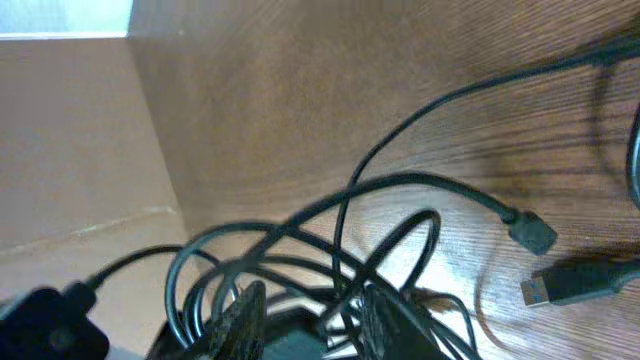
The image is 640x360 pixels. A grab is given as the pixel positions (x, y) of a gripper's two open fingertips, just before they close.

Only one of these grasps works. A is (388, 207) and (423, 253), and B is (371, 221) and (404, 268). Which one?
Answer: A

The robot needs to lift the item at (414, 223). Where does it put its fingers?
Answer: [[397, 203], [428, 243]]

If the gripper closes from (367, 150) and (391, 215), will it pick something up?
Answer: Yes

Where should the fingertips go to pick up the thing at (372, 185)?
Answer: [[396, 155], [404, 201]]

